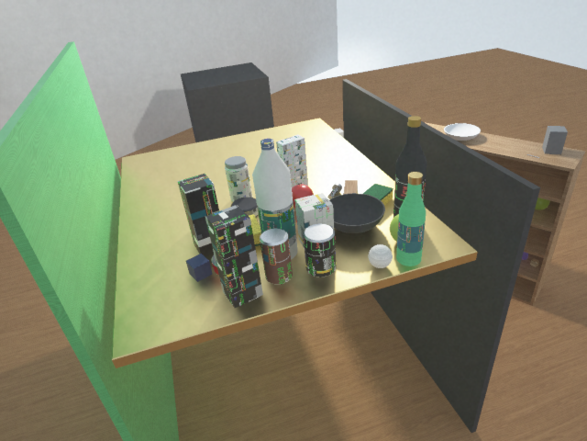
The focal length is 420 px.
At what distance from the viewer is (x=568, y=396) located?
162.1 centimetres

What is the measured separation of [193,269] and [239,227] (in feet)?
0.769

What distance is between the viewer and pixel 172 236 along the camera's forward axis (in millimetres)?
1221

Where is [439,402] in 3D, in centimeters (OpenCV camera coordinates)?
(56.7, 70.6, 164.4)

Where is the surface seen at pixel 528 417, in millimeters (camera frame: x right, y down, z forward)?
(868, 726, 1566)

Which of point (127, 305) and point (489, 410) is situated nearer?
point (127, 305)

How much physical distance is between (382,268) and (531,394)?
1087mm

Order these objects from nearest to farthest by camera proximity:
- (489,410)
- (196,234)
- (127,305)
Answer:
1. (127,305)
2. (196,234)
3. (489,410)

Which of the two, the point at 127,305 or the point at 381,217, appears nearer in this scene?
the point at 127,305

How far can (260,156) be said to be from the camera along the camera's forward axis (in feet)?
3.142

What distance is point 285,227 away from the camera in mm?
1029

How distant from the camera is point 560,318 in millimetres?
1938

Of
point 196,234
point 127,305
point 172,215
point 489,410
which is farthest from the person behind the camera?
point 489,410

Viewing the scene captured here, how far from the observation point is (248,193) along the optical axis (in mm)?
1322

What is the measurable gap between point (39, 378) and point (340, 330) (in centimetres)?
137.8

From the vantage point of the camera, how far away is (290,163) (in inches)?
51.73

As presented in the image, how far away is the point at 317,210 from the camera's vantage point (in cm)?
104.1

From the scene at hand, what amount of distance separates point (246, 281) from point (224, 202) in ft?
1.568

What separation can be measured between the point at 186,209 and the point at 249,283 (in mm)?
278

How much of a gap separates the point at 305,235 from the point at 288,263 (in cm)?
7.7

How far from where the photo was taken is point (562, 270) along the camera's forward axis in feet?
7.210

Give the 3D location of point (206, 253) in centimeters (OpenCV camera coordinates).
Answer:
(-22.9, 8.6, 112.3)
